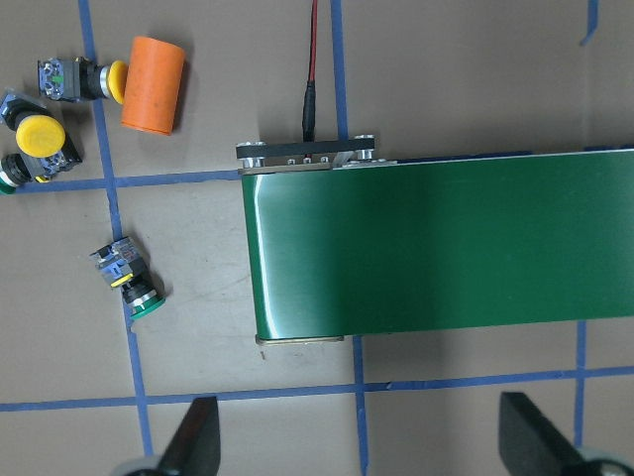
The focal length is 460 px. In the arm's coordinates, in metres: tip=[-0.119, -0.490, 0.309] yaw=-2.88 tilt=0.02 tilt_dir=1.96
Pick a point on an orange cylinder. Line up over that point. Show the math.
Orange cylinder: at (155, 71)
Where the gripper would land: (335, 267)
Gap right in the picture ≈ -0.157 m
Gap up in the picture ≈ 0.176 m
Picture right, in the arm's axes = (cos(yaw), sin(yaw)) = (cos(-2.88), sin(-2.88)) = (-0.966, -0.259)
Picture up, in the arm's axes = (-sin(yaw), cos(yaw)) = (0.259, -0.966)
Move = gap right · picture right + gap up · picture up = -0.157 · (-0.966, -0.259) + 0.176 · (0.259, -0.966) = (0.197, -0.129) m
New position = tip + move = (-0.119, -0.490) + (0.197, -0.129) = (0.078, -0.619) m
Length of the move = √(0.197² + (-0.129)²) = 0.235 m
Already lined up (within 0.02 m)? 0.235 ≥ 0.02, so no
